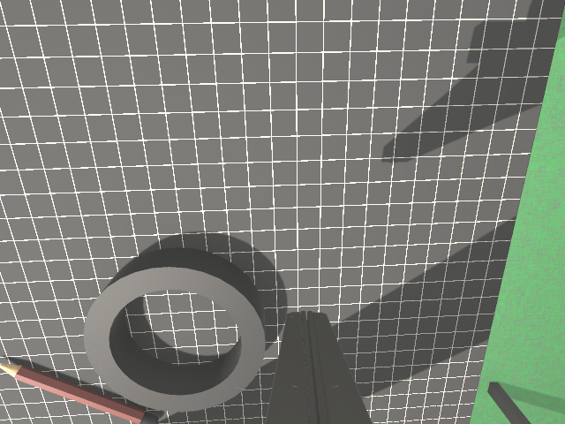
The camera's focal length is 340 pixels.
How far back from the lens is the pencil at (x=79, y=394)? 22.6 centimeters
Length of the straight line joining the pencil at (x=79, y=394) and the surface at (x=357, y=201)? 22.4 centimeters
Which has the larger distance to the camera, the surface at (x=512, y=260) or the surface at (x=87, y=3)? the surface at (x=512, y=260)
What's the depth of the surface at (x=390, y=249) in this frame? 21.0 centimeters
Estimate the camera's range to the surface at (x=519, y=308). 120.1 centimeters
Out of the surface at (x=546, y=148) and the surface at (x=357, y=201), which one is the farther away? the surface at (x=546, y=148)
